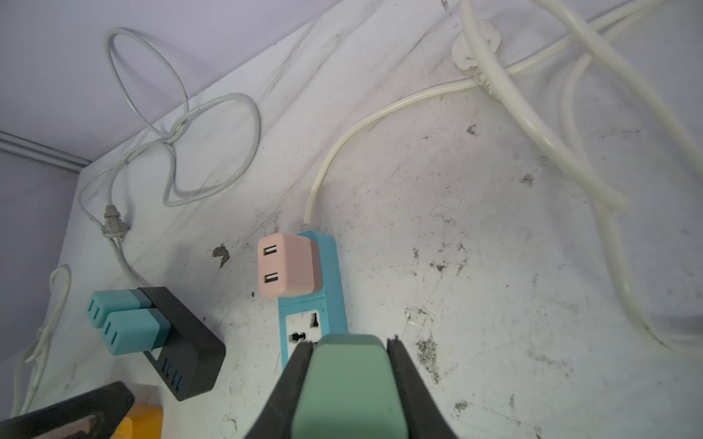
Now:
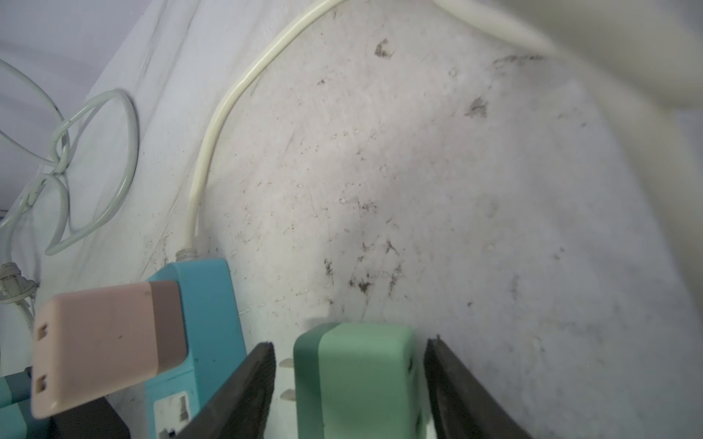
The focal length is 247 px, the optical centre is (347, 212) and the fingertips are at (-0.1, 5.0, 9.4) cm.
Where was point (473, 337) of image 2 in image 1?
[507, 303]
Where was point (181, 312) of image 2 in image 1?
[318, 261]
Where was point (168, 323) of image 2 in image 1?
[315, 265]
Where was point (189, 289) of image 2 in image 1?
[321, 249]
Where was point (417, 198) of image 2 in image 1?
[483, 222]
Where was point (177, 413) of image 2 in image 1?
[308, 323]
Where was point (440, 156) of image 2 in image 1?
[500, 201]
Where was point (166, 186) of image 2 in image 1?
[284, 176]
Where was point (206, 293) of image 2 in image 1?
[327, 254]
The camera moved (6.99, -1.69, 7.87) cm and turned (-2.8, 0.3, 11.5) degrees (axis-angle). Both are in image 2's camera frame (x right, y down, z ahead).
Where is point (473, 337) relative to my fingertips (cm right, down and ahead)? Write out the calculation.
Match in image 1: (507, 303)
Lens distortion: small
Without the rotation = (507, 303) rotated by (2.8, -0.3, -11.5) degrees = (517, 257)
Parallax in y = 257 - 337 = -80 px
Pixels from centre = 257 - 212 = 45 px
Depth = (focal length · move down - pixels from centre · move ahead) / parallax = (247 · (-1.69) - 45 · 7.87) / (-80) = (-417.43 - 354.15) / (-80) = -771.58 / (-80) = 9.6 cm
Right of the camera ≈ 4.9 cm
Down from the camera ≈ 4.6 cm
From the fingertips = (right, down, depth) - fingertips = (4.9, 4.6, 9.6) - (-0.1, 5.0, 9.4) = (5.0, -0.4, 0.2) cm
Between the fingers? no
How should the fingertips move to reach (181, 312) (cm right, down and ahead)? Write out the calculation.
Match in image 1: (318, 261)
Lens distortion: small
Without the rotation = (318, 261) rotated by (2.8, -0.3, -11.5) degrees = (326, 254)
Parallax in x = 326 - 181 = 145 px
Pixels from centre = 326 - 347 = -21 px
Depth = (focal length · move right - pixels from centre · move ahead) / parallax = (247 · 6.99 - (-21) · 7.87) / 145 = (1726.53 - (-165.27)) / 145 = 1891.8 / 145 = 13.0 cm
Right of the camera ≈ -8.7 cm
Down from the camera ≈ 5.0 cm
From the fingertips = (right, down, depth) - fingertips = (-8.7, 5.0, 13.0) - (-0.1, 5.0, 9.4) = (-8.6, 0.0, 3.6) cm
Between the fingers? no
